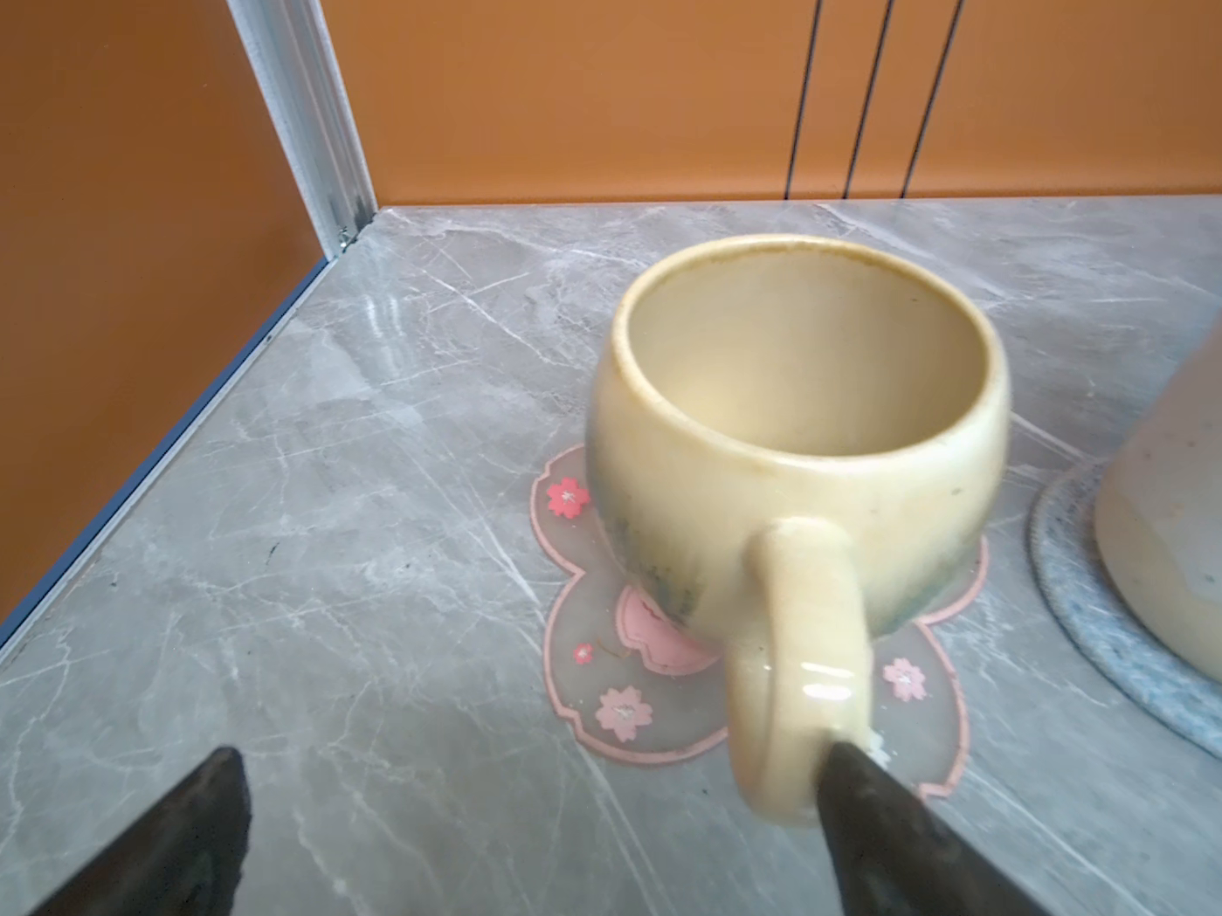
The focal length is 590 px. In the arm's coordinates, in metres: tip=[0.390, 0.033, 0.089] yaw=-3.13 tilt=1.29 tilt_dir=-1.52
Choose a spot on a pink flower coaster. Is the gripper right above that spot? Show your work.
Pink flower coaster: pixel (634, 681)
Spot straight below the gripper: (562, 905)
Gap right in the picture ≈ 0.024 m
Gap up in the picture ≈ 0.051 m
Picture right, in the arm's axes = (cos(yaw), sin(yaw)) = (cos(-3.13), sin(-3.13)) = (-1.000, -0.012)
Picture up, in the arm's axes = (-sin(yaw), cos(yaw)) = (0.012, -1.000)
Move = gap right * picture right + gap up * picture up = 0.024 * (-1.000, -0.012) + 0.051 * (0.012, -1.000) = (-0.023, -0.051) m
Goal = tip + move = (0.390, 0.033) + (-0.023, -0.051) = (0.367, -0.018) m
Length of the move = sqrt((-0.023)^2 + (-0.051)^2) = 0.056 m
Lined up (within 0.02 m)? 0.056 >= 0.02, so no
